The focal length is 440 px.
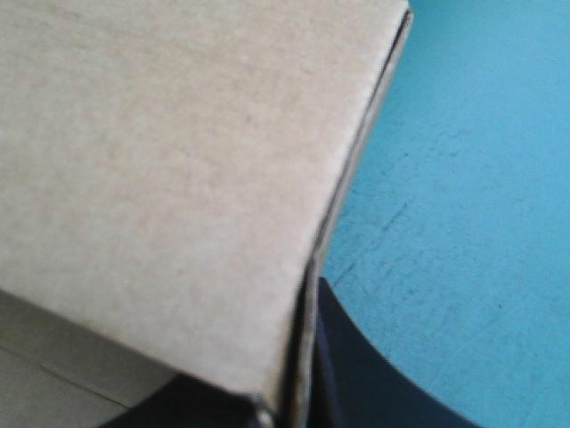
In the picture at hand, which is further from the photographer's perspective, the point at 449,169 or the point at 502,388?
the point at 449,169

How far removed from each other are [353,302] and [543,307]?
0.113 meters

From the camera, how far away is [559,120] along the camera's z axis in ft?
1.049

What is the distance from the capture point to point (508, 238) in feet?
0.917

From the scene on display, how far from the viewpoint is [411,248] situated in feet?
0.898

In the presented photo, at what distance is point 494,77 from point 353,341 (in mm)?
309

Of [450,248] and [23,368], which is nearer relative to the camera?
[23,368]

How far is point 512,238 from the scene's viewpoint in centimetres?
28.0

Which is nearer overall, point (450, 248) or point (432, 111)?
point (450, 248)

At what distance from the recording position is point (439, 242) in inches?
10.86

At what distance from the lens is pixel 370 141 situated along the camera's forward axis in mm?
306

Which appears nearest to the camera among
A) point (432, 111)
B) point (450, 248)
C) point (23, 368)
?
point (23, 368)

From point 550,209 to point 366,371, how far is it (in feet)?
0.876

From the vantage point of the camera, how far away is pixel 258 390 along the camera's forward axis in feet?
0.228

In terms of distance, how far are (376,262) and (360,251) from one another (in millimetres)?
12

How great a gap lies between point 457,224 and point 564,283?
7.0 cm

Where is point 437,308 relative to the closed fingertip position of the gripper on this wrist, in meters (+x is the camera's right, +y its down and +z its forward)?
(0.088, 0.035, 0.136)

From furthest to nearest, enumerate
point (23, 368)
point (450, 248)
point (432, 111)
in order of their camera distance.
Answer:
point (432, 111)
point (450, 248)
point (23, 368)

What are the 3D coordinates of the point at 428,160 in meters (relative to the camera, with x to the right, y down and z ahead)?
(0.099, -0.022, 0.301)

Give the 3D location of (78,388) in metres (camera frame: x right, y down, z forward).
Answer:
(-0.106, 0.101, 0.230)

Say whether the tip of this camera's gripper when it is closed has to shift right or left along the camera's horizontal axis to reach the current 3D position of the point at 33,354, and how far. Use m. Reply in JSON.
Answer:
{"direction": "left", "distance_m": 0.133}

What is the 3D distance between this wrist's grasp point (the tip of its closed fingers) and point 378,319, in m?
0.148

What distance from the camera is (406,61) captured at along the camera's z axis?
0.338 m

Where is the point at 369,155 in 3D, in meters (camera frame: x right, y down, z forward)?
(0.058, -0.026, 0.301)

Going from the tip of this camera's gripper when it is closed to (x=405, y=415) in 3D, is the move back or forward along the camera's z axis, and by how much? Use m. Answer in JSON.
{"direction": "back", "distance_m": 0.060}

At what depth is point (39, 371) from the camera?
231mm

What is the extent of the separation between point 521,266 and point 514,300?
23mm
